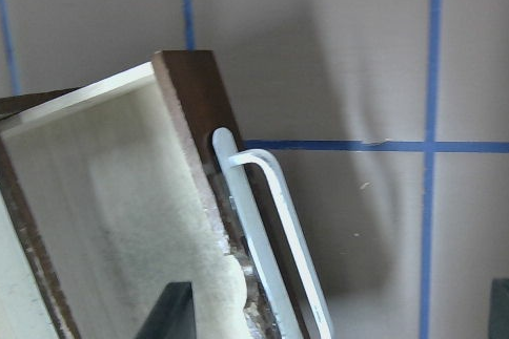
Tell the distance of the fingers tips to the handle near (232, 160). around 19.7 centimetres
